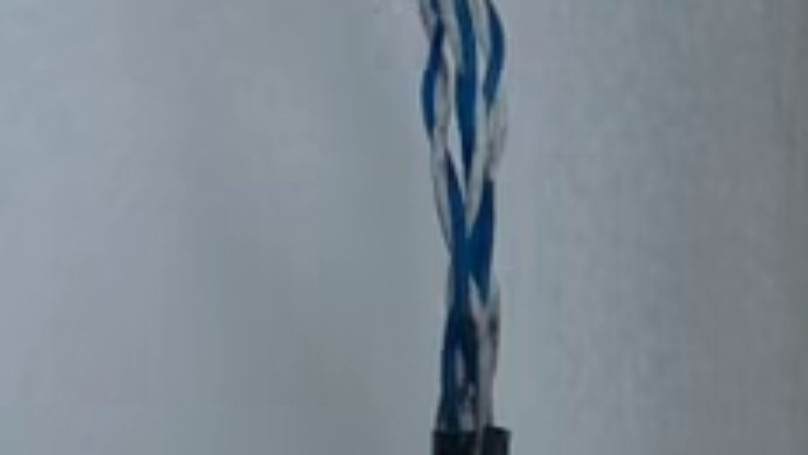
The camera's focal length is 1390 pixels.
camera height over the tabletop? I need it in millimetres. 167
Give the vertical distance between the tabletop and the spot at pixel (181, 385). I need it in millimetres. 0
